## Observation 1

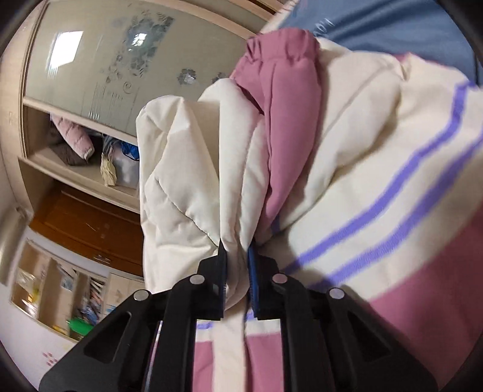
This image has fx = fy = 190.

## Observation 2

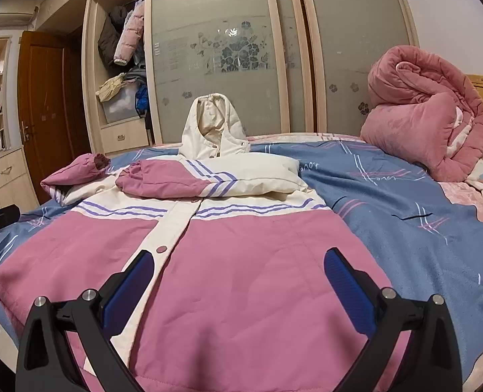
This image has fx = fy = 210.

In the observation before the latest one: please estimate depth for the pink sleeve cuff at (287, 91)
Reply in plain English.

It's about 8.8 cm away.

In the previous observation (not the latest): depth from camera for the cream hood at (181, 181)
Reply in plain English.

It's roughly 12.4 cm from the lens.

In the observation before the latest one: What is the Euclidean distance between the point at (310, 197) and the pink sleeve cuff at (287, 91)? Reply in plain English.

They're about 6.4 cm apart.

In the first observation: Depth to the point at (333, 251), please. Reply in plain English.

The point at (333, 251) sits about 8.4 cm away.

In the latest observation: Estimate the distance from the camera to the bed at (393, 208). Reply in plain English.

Roughly 30.4 cm.

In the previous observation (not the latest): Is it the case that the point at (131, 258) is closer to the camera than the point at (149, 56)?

no

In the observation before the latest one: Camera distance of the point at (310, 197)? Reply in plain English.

It's about 10.6 cm away.

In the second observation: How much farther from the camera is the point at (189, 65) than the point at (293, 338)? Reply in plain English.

Close to 86.5 cm.

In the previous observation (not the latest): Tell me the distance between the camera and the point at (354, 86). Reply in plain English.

Approximately 7.6 cm.

